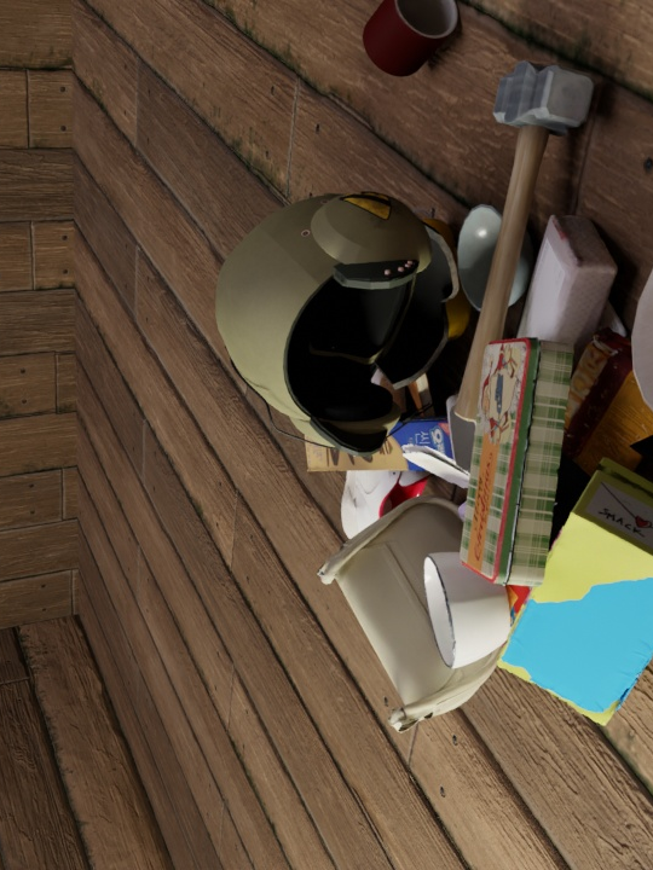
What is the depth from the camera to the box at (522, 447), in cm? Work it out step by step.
Opposite edges: (533, 338), (502, 585)
Physical size across the line of sight ~ 21.1 cm
Size in pixels = sqrt((533 - 502)**2 + (585 - 338)**2) = 249 px
Focal length ~ 1110 px
Distance from the camera = focal length * physical size / size in pixels = 1110 * 21.1 / 249 = 94.1 cm
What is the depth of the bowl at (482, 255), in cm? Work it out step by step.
Opposite edges: (480, 204), (480, 311)
Physical size across the line of sight ~ 10.6 cm
Size in pixels = 311 - 204 = 107 px
Distance from the camera = focal length * physical size / size in pixels = 1110 * 10.6 / 107 = 110.0 cm
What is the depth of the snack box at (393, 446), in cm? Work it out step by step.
Opposite edges: (306, 460), (452, 441)
Physical size across the line of sight ~ 16.6 cm
Size in pixels = sqrt((452 - 306)**2 + (460 - 441)**2) = 147 px
Distance from the camera = focal length * physical size / size in pixels = 1110 * 16.6 / 147 = 125.3 cm
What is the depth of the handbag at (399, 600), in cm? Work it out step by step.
Opposite edges: (373, 522), (462, 706)
Physical size across the line of sight ~ 22.6 cm
Size in pixels = sqrt((462 - 373)**2 + (706 - 522)**2) = 204 px
Distance from the camera = focal length * physical size / size in pixels = 1110 * 22.6 / 204 = 123.0 cm
